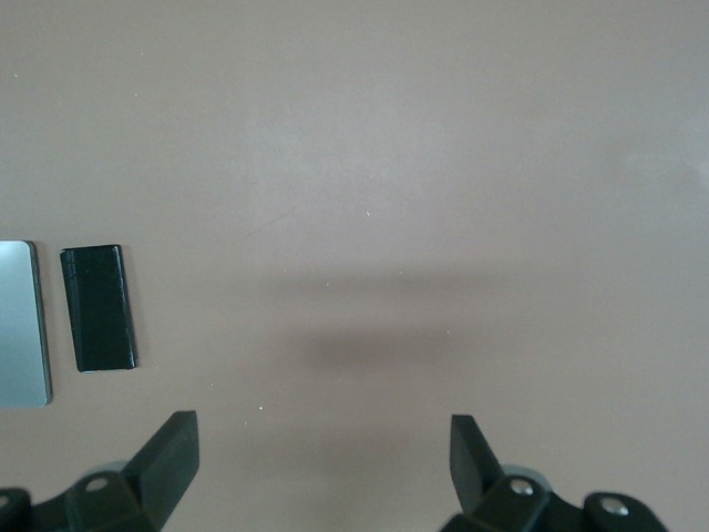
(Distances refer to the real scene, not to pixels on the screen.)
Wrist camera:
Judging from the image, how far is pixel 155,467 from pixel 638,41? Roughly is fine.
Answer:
approximately 63 centimetres
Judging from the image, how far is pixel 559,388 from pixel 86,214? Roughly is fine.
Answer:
approximately 63 centimetres
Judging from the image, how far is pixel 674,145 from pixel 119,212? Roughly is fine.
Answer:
approximately 68 centimetres
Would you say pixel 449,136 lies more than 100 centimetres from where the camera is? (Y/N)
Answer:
N
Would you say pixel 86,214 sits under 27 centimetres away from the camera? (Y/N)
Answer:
N
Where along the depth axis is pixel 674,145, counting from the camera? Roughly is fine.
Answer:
approximately 51 centimetres
